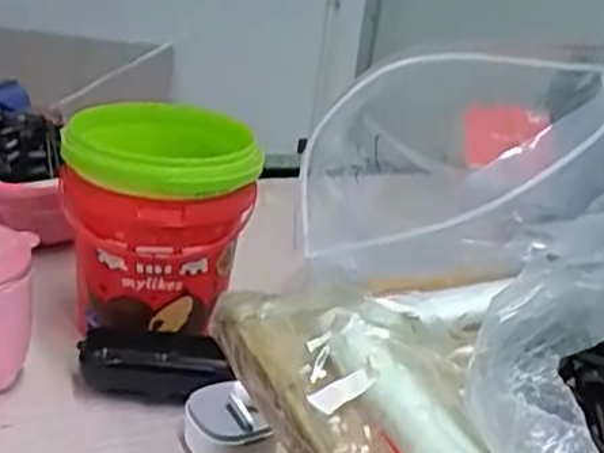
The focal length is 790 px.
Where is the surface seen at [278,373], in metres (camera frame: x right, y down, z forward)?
(-0.009, 0.060, 0.322)

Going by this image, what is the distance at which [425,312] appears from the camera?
0.351 metres

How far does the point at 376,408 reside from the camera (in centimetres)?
29.1

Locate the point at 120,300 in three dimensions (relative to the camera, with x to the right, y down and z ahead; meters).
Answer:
(-0.125, 0.051, 0.545)

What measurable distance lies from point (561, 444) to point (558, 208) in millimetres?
211

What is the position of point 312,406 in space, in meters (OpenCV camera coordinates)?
(0.004, 0.068, 0.301)

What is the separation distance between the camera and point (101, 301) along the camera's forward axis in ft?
1.804

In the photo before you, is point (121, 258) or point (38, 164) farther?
point (38, 164)

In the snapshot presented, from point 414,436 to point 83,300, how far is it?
0.343m

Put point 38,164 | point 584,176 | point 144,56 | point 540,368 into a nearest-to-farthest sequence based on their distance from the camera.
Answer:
point 540,368
point 584,176
point 38,164
point 144,56

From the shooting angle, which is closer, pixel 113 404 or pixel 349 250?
pixel 349 250

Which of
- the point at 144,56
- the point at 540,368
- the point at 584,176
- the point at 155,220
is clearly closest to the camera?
the point at 540,368

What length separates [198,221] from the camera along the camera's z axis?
52.1 centimetres

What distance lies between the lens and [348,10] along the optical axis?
1.821 metres

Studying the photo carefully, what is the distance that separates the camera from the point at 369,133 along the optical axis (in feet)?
1.913

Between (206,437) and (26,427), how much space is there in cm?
11.3

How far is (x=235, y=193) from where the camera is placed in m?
0.526

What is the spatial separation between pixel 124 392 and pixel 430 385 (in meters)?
0.286

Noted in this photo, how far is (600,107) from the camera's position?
469mm

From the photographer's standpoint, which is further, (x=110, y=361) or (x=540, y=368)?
(x=110, y=361)

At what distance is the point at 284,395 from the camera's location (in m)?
0.312

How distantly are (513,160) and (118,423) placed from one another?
0.954 ft

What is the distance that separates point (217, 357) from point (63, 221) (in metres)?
0.207
